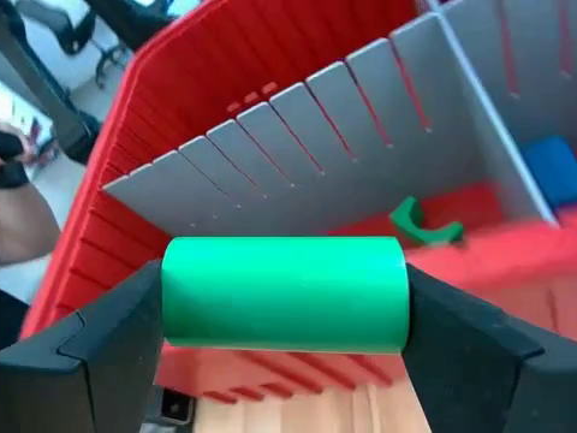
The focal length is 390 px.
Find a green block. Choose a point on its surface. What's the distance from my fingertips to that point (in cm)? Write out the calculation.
Where the fingertips would meet: pixel (285, 282), depth ~ 10.9 cm
Green block: pixel (285, 295), depth ~ 9.2 cm
Forward = object depth - fingertip depth = 9.2 - 10.9 = -1.7 cm
Right of the fingertips ~ -0.2 cm
Down from the fingertips ~ 0.0 cm
Straight-line distance = sqrt(forward**2 + right**2 + down**2) = sqrt((-1.7)**2 + (-0.2)**2 + 0.0**2) = 1.7 cm
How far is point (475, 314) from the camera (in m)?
0.07
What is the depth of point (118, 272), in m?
0.38
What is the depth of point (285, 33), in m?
0.48
